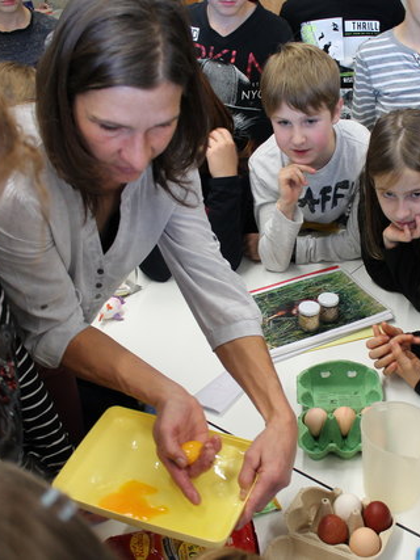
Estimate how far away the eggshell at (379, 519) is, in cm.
93.7
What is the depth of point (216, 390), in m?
1.282
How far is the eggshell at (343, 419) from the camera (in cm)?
111.5
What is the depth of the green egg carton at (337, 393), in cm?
125.4
